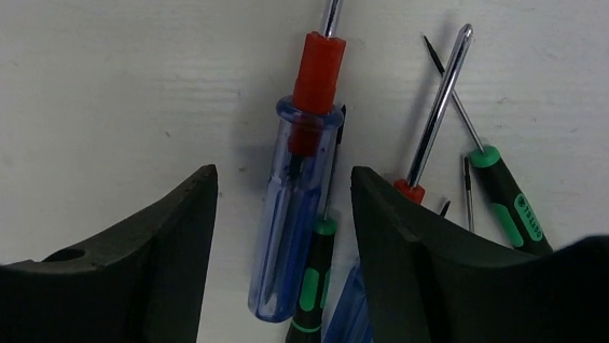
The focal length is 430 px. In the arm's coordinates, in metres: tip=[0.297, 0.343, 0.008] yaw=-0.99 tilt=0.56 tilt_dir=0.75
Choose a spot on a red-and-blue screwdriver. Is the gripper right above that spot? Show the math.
Red-and-blue screwdriver: at (296, 230)
Spot straight below the gripper: (282, 177)
Error right in the image ≈ 0.004 m
Error up in the image ≈ -0.023 m
Image right, in the arm's axes = (cos(yaw), sin(yaw)) = (cos(-0.99), sin(-0.99)) = (0.549, -0.836)
Image up, in the arm's axes = (-sin(yaw), cos(yaw)) = (0.836, 0.549)
Move = error right · image right + error up · image up = 0.004 · (0.549, -0.836) + (-0.023) · (0.836, 0.549) = (-0.017, -0.016) m
Target = tip + move = (0.297, 0.343) + (-0.017, -0.016) = (0.280, 0.327) m
Distance to move = √((-0.017)² + (-0.016)²) = 0.023 m
Lined up (within 0.02 m)? 0.023 ≥ 0.02, so no
